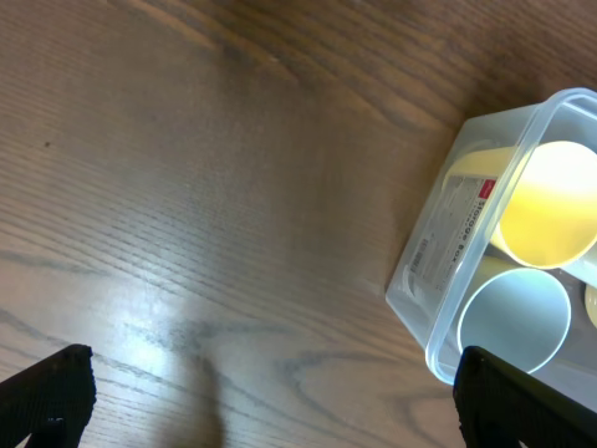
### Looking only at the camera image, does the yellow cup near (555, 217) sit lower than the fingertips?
no

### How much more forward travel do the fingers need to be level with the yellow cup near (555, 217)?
about 16.4 cm

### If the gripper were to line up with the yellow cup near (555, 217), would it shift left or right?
right

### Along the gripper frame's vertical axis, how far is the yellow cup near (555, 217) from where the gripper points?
3.7 cm down

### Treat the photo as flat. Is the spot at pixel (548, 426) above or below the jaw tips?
below

